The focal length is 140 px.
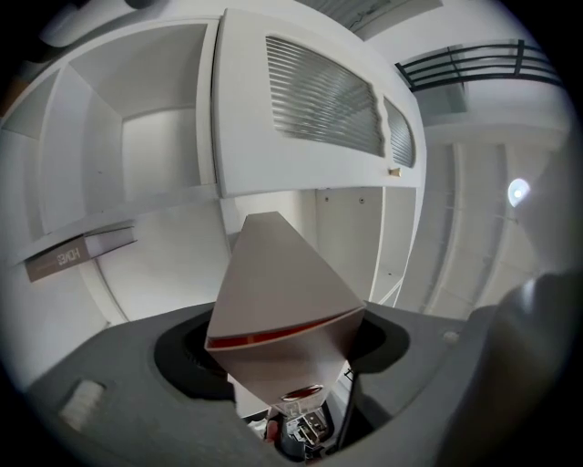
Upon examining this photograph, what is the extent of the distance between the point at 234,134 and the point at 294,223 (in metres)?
0.369

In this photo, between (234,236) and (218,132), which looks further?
(234,236)

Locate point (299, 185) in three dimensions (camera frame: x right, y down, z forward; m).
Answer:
(0.010, -0.055, 0.155)

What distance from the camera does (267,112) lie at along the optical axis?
0.119m

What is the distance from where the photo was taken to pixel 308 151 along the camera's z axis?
152 mm

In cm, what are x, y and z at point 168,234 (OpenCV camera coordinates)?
(-32.7, 0.6, 29.6)

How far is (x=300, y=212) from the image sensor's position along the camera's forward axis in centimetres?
47.0

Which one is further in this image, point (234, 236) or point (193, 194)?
point (234, 236)

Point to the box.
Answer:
[283,302]

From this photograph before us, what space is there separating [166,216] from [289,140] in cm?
36.1

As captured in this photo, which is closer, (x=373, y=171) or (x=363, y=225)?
(x=373, y=171)

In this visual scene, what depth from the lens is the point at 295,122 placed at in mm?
139

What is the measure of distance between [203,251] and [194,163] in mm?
243

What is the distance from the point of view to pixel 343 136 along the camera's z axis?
180 mm

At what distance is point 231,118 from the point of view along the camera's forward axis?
105mm

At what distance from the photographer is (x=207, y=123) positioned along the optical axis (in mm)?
107

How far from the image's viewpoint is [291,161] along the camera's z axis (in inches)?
5.68

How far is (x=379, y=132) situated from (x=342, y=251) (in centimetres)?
34.4
